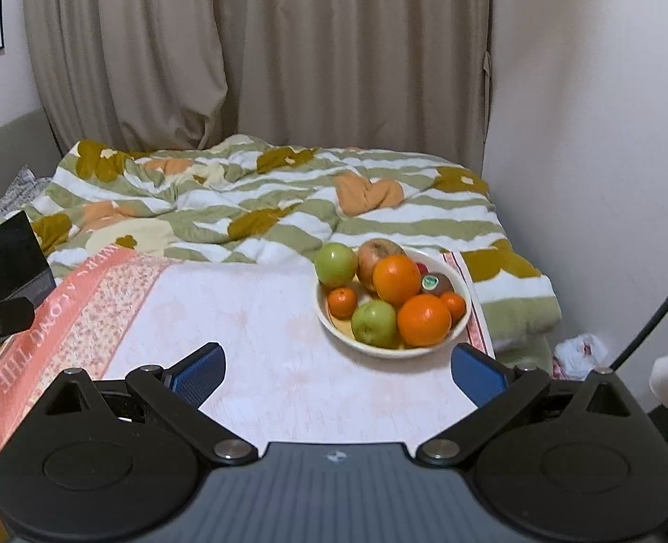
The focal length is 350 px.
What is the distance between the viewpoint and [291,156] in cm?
136.2

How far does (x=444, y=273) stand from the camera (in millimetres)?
479

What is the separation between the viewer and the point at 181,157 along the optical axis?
1379mm

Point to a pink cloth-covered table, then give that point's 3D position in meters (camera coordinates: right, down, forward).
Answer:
(254, 332), at (-0.099, 0.076, 0.433)

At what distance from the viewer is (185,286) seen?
1.638 ft

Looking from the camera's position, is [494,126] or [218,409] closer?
[218,409]

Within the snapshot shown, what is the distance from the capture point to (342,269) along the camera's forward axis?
1.419 feet

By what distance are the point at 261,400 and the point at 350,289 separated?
0.171 metres

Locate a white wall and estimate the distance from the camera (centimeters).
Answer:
(593,136), 65.7 centimeters

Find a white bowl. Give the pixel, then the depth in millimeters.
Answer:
(465, 308), 401 millimeters

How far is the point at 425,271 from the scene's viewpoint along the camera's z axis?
0.487 meters

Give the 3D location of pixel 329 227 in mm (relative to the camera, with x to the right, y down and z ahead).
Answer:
(-11, -118, 944)

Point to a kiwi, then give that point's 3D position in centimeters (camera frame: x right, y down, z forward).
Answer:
(437, 284), at (12.8, 1.6, 43.0)

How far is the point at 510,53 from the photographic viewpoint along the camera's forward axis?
0.987 meters

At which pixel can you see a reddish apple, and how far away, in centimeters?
(376, 255), 44.5 centimeters

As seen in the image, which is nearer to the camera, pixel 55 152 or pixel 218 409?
pixel 218 409

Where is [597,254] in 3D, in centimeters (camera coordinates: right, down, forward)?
(64.2, -3.8, 69.1)

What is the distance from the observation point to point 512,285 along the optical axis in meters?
0.619

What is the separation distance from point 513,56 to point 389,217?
77.0 cm

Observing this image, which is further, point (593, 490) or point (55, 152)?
point (55, 152)

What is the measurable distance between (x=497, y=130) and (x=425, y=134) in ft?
1.260

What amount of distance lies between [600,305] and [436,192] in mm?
620
